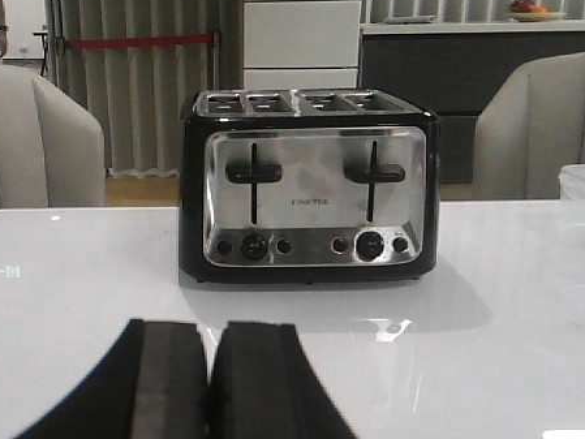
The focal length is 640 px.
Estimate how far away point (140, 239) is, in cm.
80.9
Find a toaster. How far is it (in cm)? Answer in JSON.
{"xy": [309, 186], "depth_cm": 62.3}
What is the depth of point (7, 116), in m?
1.600
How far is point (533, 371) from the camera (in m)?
0.500
